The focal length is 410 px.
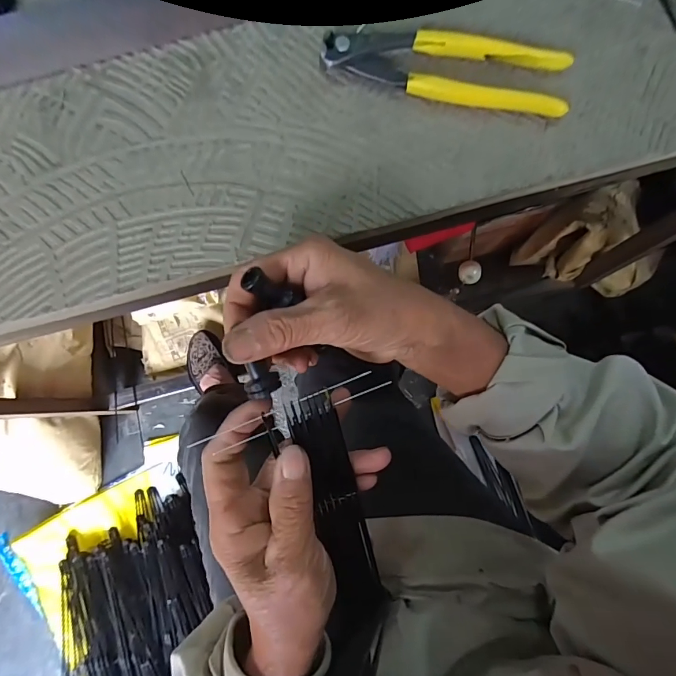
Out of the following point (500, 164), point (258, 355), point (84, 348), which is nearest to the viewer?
point (258, 355)

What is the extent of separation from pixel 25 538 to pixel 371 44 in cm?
120.7

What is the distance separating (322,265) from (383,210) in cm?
8.2

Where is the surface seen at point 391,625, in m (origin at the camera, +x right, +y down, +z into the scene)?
(0.044, 0.236, 0.338)

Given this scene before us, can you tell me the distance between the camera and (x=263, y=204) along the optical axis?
0.875 feet

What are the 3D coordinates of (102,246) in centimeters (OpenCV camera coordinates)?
(-15.1, -5.9, 26.4)

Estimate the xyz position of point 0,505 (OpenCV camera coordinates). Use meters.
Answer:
(-0.837, 0.416, 1.021)

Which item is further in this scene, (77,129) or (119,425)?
(119,425)

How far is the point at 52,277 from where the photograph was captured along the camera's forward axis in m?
0.26

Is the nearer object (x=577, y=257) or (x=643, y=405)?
(x=643, y=405)

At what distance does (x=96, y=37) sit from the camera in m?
0.28

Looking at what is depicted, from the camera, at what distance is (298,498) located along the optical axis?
20.0cm

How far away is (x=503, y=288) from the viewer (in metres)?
1.06

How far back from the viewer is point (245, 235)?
10.36 inches

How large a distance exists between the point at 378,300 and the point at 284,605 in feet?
0.50

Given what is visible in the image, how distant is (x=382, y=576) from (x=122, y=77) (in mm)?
478

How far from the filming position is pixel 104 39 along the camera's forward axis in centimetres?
28.6

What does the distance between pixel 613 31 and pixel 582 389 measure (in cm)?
25.4

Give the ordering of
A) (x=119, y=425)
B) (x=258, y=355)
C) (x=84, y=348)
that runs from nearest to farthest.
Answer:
(x=258, y=355) < (x=84, y=348) < (x=119, y=425)

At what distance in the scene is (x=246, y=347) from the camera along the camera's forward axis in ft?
0.62

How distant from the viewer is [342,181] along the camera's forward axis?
10.61 inches

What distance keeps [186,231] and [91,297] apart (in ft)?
0.24

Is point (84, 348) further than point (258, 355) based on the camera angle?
Yes
